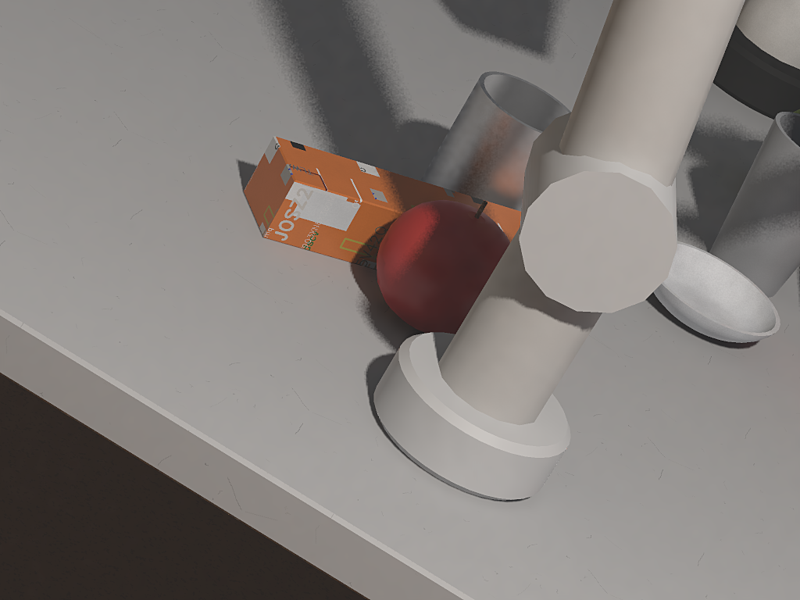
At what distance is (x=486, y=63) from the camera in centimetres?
195.8

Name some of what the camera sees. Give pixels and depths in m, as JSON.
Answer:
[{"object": "bowl", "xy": [716, 298], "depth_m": 1.804}]

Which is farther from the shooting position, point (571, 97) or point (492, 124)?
point (571, 97)

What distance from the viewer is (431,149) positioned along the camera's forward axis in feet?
5.888

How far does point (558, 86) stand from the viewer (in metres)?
1.988

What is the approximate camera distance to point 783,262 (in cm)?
183.9

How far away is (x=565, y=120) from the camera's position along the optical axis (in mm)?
1454

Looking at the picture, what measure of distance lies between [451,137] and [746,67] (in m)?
0.491

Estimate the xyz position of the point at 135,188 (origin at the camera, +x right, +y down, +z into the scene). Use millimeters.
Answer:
(-139, -58, 1560)

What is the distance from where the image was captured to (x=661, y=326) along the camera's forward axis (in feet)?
5.715

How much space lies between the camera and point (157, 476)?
256.6 centimetres

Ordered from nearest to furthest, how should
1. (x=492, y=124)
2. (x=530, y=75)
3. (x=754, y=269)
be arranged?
(x=492, y=124) < (x=754, y=269) < (x=530, y=75)

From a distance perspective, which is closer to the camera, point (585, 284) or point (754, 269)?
point (585, 284)

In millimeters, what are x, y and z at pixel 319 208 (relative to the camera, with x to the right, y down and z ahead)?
(-43, -48, 1584)

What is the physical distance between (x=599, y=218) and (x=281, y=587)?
117.1cm

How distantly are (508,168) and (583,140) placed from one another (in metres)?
0.273

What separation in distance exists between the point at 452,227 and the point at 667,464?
177 millimetres

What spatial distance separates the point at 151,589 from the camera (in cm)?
241.9
